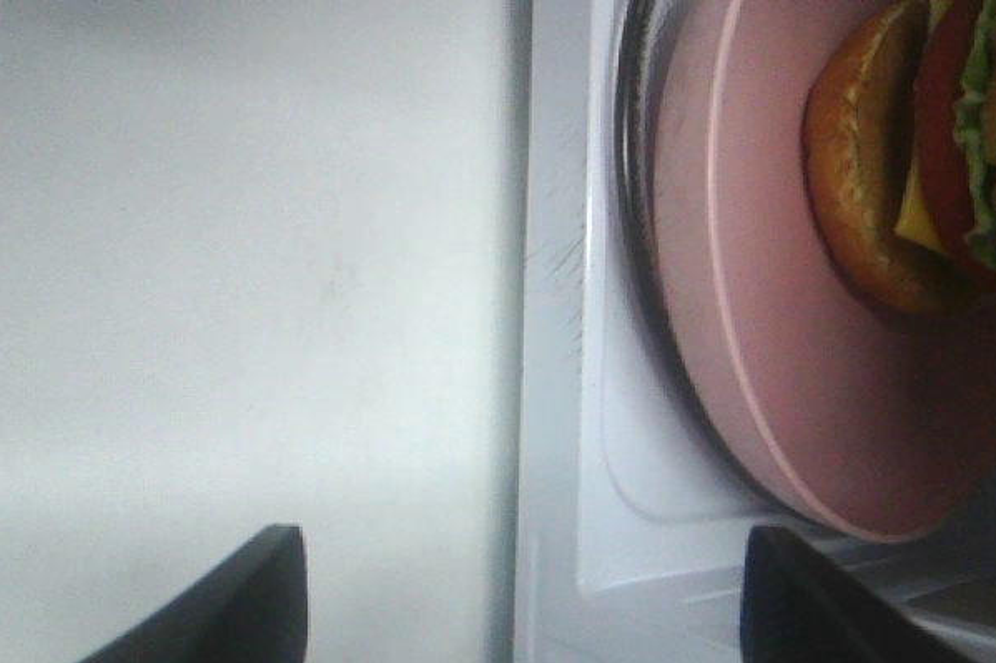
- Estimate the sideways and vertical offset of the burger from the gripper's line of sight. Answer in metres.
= right: 0.120, up: 0.051
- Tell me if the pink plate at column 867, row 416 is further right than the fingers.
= yes
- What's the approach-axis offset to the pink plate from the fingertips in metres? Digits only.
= 0.165
